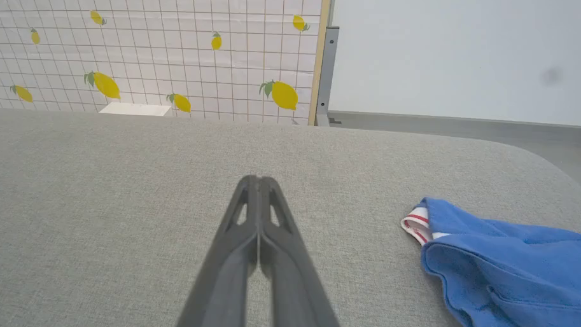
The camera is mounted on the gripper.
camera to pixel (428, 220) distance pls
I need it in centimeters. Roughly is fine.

30

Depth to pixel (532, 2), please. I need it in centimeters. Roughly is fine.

87

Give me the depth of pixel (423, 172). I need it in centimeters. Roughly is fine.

39

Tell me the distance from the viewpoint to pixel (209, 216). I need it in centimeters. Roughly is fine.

29

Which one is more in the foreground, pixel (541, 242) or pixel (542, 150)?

pixel (541, 242)

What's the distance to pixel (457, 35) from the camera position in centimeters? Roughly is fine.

92

